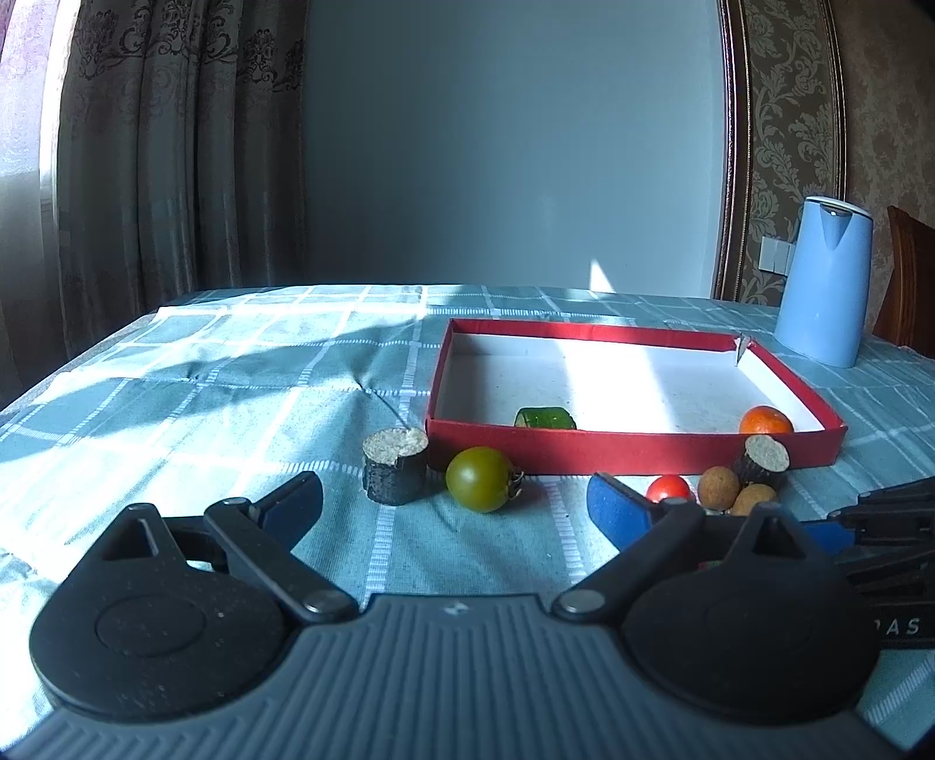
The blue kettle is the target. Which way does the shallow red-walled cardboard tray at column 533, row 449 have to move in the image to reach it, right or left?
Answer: right
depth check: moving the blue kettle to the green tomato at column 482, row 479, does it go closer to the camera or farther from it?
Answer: closer
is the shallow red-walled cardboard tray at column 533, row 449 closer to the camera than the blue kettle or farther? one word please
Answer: closer
